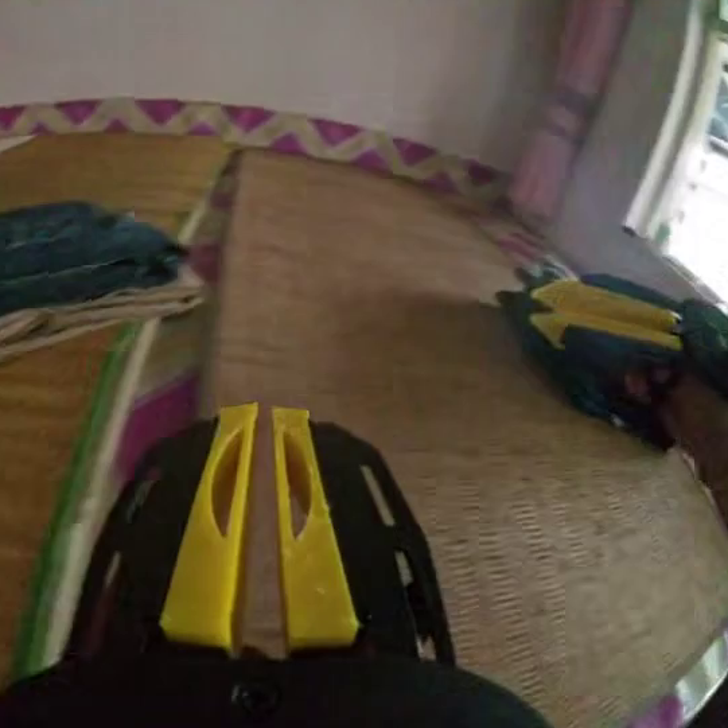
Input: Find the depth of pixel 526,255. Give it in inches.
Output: ~59.8 in
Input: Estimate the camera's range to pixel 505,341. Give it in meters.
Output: ~0.812 m
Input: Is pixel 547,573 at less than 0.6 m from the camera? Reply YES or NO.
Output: YES
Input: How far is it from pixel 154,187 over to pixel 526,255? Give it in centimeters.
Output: ~139.4 cm
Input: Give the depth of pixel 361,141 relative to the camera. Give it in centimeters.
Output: ~185.1 cm
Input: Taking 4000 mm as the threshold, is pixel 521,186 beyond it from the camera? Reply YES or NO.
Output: NO
